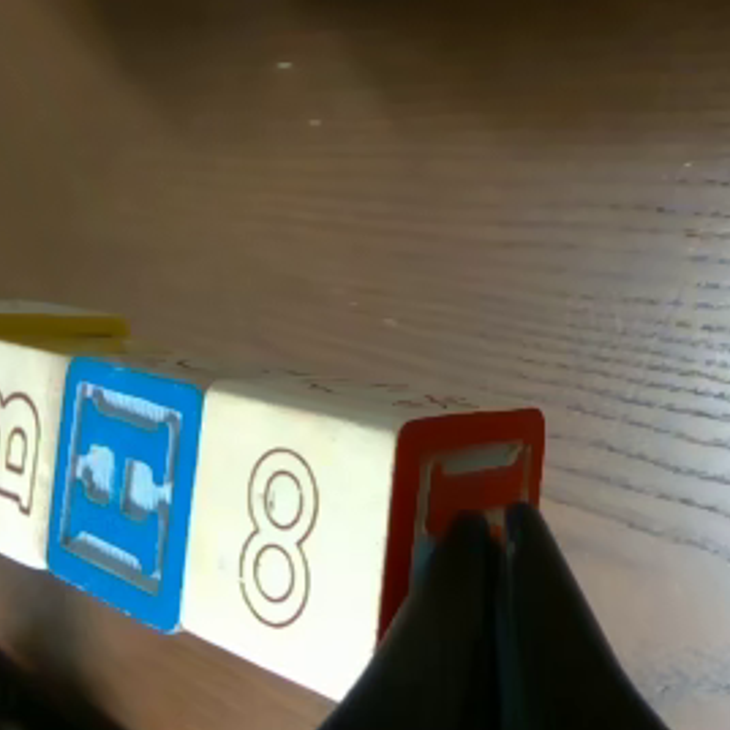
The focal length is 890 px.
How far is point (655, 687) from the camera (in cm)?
22.3
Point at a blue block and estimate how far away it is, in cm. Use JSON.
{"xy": [132, 409], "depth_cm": 10.8}
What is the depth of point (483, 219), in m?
0.214
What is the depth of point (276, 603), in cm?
9.3
